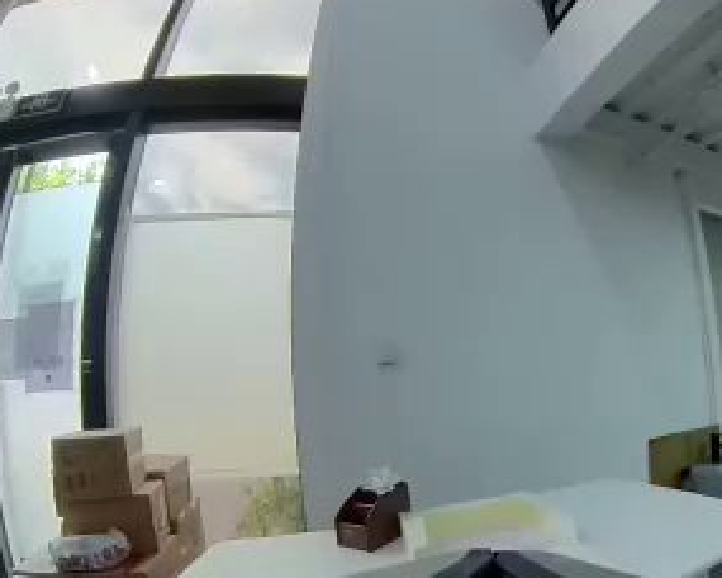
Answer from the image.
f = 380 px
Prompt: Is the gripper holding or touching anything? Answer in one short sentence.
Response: It doesn't appear to be holding anything, though only a small dark part of it shows at the bottom edge.

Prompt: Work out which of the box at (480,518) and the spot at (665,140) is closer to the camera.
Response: the box at (480,518)

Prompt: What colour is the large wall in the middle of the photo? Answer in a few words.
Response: Plain white or pale grey.

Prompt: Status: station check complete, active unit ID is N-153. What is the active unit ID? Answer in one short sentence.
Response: The active unit ID is N-153.

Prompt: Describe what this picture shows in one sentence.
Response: A bright room with a white table holding a dark brown tissue holder and a pale yellow flat item, with cardboard boxes stacked by tall glass windows and a door on the left.

